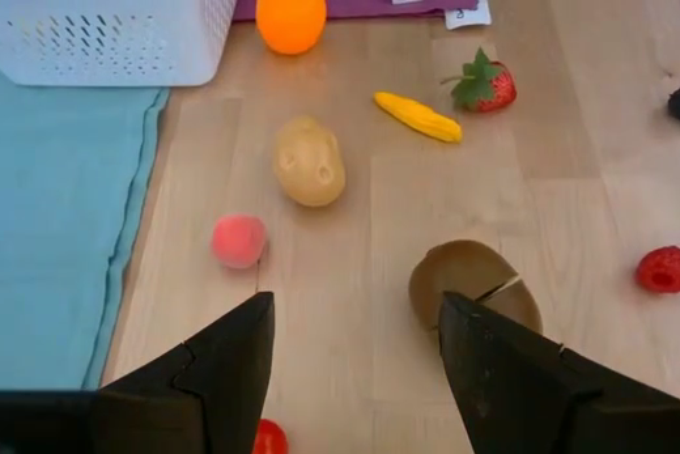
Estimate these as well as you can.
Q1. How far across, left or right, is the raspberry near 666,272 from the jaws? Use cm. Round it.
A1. Right by 17 cm

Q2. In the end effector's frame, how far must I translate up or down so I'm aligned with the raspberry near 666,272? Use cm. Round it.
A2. Down by 3 cm

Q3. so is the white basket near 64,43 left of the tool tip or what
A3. Yes

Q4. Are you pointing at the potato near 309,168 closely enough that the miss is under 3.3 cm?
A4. Yes

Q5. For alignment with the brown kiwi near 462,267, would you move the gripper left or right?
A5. Right

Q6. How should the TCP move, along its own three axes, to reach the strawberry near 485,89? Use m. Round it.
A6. Right by 0.10 m, up by 0.05 m and forward by 0.19 m

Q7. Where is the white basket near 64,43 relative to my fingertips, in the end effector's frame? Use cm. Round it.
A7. Left by 18 cm, up by 8 cm and forward by 22 cm

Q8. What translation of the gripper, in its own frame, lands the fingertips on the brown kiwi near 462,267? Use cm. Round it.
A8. Right by 6 cm, down by 2 cm and forward by 8 cm

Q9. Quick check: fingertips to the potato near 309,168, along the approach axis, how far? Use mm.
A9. 143 mm

